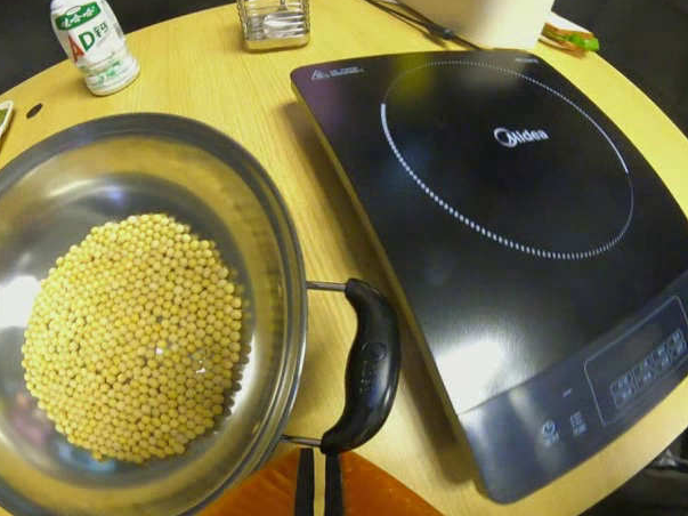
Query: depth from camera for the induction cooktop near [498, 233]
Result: 18.9cm.
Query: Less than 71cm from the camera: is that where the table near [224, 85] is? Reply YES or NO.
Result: YES.
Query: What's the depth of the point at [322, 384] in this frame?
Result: 19.8cm.
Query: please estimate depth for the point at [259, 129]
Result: 28.4cm.
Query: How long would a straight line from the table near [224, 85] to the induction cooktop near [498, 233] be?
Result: 29.8cm.
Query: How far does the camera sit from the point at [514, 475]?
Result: 13.6cm.
